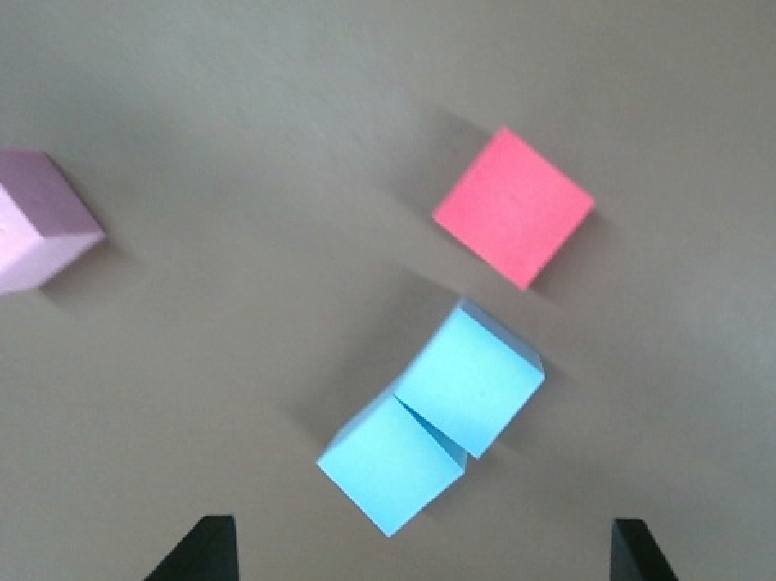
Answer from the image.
If the two objects switched spots, which would shift left in the camera's view, the light blue block at column 475, row 373 or the pink block at column 12, row 225? Return JSON.
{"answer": "the light blue block"}
Seen by the camera, which item is not farther right, the pink block at column 12, row 225 or the light blue block at column 475, row 373? Return JSON.
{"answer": "the pink block"}
